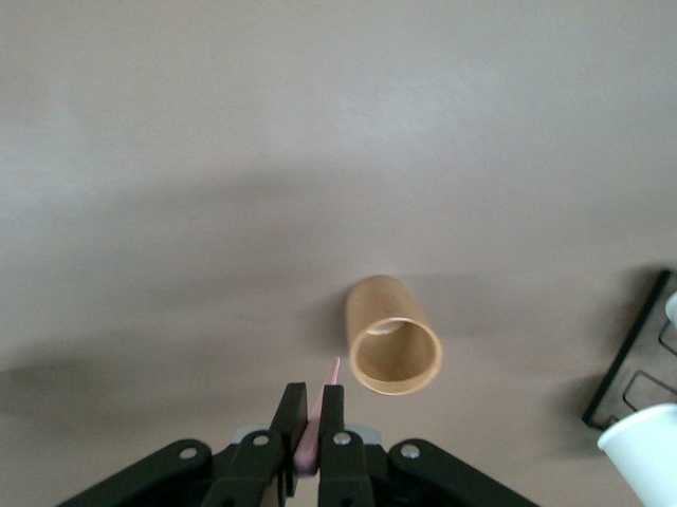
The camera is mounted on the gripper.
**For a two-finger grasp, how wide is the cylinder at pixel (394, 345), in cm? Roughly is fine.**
About 8 cm

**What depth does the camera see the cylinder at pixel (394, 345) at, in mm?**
About 449 mm

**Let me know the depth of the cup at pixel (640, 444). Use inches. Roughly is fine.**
About 16 in

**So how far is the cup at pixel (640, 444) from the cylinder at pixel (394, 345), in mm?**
About 266 mm

